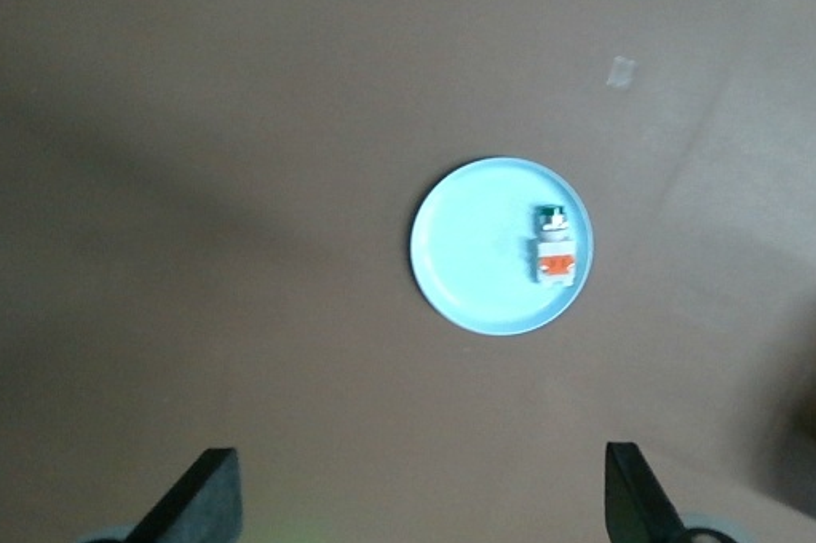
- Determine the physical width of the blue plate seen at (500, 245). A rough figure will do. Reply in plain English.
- Width-wise, the blue plate seen at (500, 245) comes in at 7 inches.
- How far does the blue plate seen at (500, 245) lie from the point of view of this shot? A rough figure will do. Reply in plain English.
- The depth of the blue plate seen at (500, 245) is 25 inches.
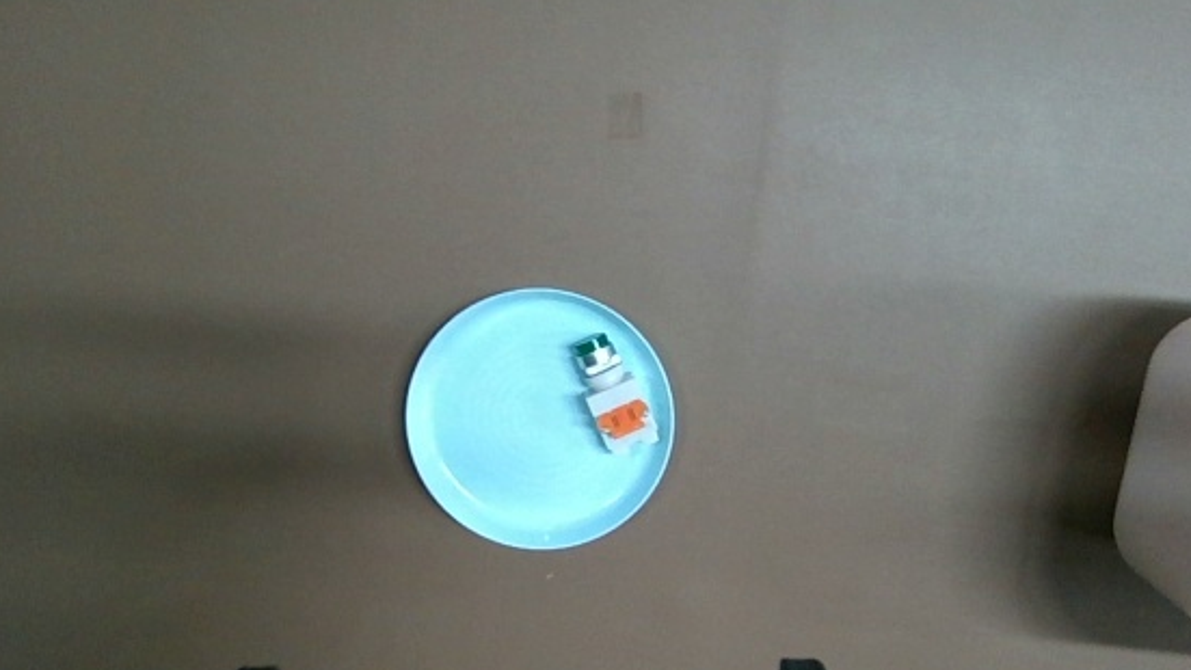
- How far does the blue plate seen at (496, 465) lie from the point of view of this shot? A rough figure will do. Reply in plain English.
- The depth of the blue plate seen at (496, 465) is 23 inches.
